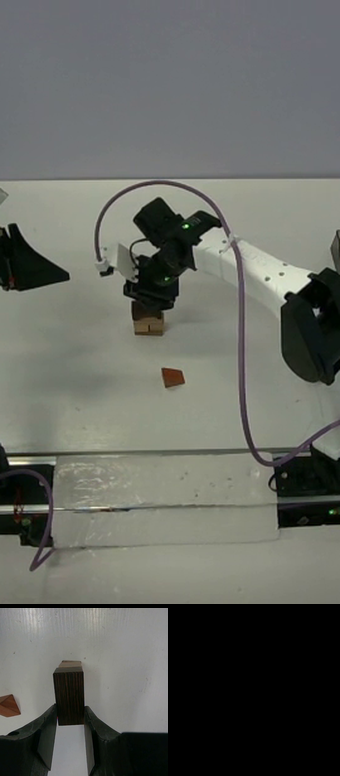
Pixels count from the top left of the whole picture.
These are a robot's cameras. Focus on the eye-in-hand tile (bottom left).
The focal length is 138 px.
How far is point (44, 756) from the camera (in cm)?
9.1
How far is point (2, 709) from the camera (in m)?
0.220
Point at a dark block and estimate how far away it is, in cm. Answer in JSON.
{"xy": [69, 692], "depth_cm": 13.7}
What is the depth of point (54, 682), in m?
0.133
